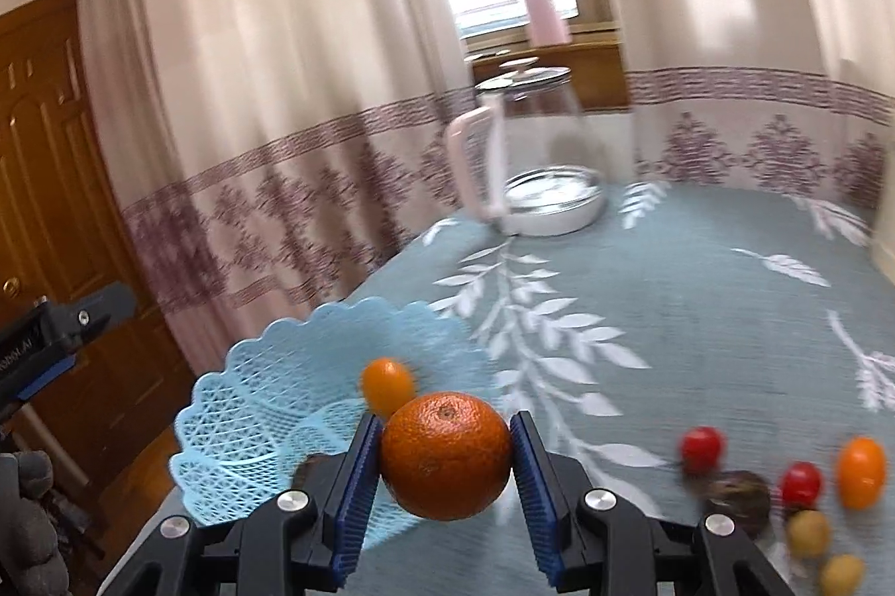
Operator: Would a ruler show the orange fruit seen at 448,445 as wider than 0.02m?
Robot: Yes
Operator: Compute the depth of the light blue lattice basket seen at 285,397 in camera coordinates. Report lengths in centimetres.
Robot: Approximately 30.2cm
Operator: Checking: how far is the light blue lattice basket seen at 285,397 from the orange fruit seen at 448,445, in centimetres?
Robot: Approximately 24.0cm
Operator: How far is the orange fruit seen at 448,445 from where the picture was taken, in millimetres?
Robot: Approximately 102mm
